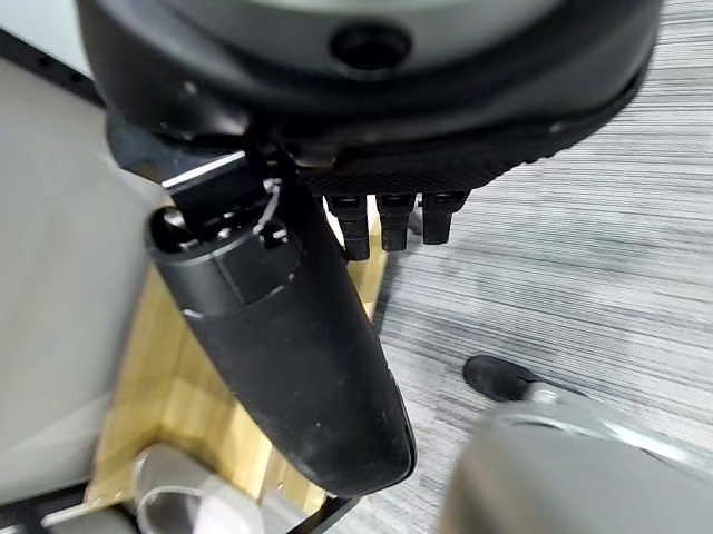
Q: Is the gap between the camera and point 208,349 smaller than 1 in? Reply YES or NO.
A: NO
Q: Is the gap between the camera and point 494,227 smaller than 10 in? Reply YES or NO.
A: NO
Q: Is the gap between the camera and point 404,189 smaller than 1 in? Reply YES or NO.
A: NO
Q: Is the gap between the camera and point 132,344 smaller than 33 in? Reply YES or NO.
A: YES
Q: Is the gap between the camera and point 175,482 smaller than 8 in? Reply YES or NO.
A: NO
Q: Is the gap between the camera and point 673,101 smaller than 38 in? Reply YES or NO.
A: YES
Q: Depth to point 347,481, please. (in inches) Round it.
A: Close to 4 in.
